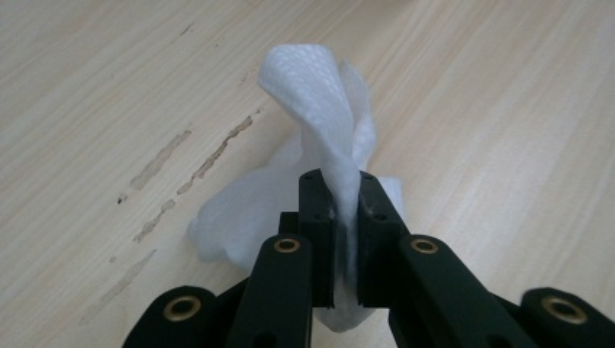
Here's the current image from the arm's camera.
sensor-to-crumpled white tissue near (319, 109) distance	9.7 cm
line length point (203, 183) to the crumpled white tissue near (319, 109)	10.6 cm
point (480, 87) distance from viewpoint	19.8 cm
